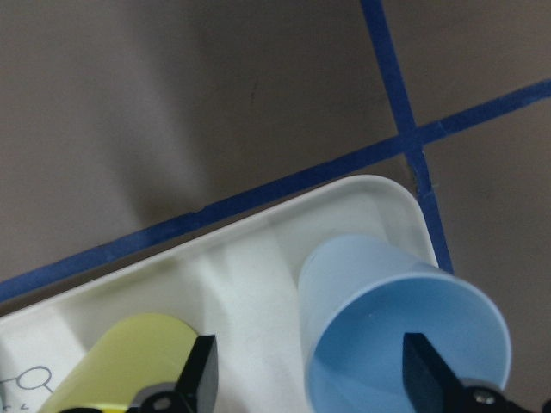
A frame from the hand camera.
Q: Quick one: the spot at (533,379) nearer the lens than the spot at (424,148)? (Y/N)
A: N.
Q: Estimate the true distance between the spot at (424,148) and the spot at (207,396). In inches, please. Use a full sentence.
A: The distance of the spot at (424,148) from the spot at (207,396) is about 6.3 inches.
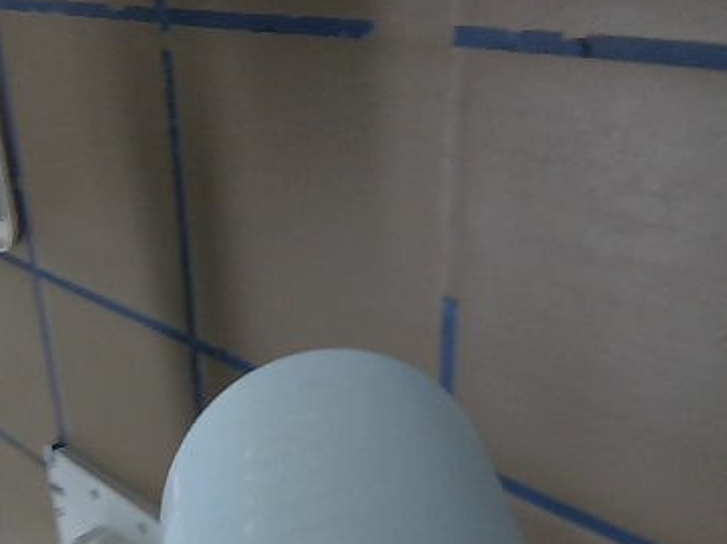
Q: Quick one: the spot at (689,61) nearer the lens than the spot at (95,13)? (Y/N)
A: Y.
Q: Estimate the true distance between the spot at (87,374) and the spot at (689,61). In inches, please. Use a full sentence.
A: The distance of the spot at (87,374) from the spot at (689,61) is about 25.6 inches.
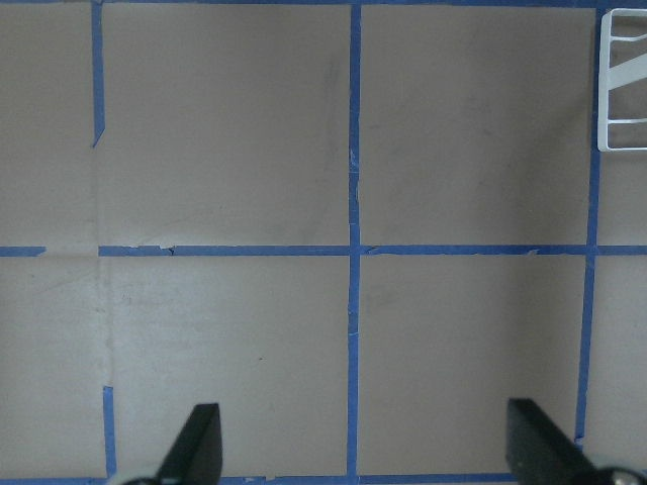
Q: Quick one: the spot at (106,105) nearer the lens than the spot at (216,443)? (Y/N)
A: N.
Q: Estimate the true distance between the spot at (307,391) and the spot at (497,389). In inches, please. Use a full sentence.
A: The distance of the spot at (307,391) from the spot at (497,389) is about 7.7 inches.
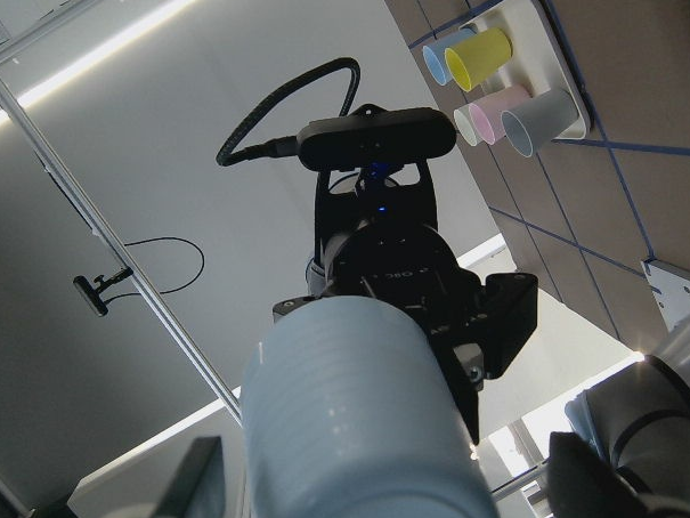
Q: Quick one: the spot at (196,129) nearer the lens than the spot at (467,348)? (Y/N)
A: N.
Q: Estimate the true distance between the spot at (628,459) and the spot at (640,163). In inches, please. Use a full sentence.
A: The distance of the spot at (628,459) from the spot at (640,163) is about 14.2 inches.
